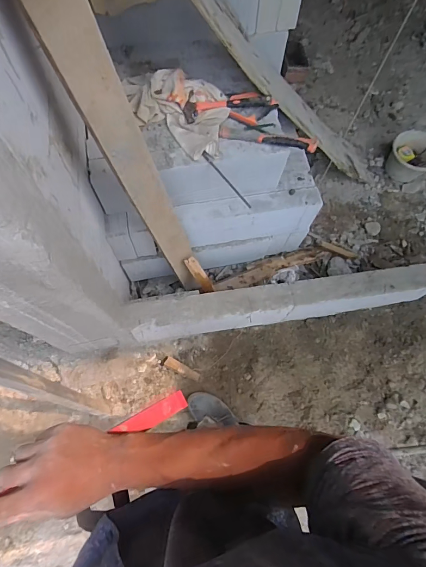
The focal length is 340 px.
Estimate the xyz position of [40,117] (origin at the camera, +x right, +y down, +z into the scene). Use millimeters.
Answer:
(-328, -317, 638)

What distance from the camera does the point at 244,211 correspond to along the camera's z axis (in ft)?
3.887

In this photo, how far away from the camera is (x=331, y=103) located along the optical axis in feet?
6.720

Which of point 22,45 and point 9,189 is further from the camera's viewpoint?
point 22,45

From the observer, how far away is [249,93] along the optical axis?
105.8 cm

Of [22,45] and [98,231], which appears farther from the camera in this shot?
[98,231]

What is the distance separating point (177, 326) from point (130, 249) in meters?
0.325

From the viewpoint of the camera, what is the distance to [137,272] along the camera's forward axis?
1469 mm

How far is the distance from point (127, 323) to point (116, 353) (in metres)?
0.231

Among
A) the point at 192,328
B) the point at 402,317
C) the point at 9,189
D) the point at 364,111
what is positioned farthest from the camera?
the point at 364,111

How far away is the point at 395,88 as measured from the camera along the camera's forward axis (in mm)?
2100

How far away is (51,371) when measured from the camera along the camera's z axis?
1.372 meters

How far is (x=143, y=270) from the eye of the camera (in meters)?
1.458

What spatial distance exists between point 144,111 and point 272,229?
2.035 feet

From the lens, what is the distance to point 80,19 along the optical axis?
20.70 inches

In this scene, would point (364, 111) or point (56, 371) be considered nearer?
point (56, 371)

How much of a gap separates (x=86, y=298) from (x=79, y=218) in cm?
19.8

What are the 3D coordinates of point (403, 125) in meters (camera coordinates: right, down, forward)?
(1.048, -0.871, 1.887)

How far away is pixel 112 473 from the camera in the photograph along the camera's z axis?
384 mm

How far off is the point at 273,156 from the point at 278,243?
463 millimetres

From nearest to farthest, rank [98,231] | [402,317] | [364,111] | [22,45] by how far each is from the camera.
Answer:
[22,45] < [98,231] < [402,317] < [364,111]

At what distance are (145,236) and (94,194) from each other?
247 millimetres

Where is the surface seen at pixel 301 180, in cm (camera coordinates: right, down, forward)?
(32.1, -37.4, 124.3)
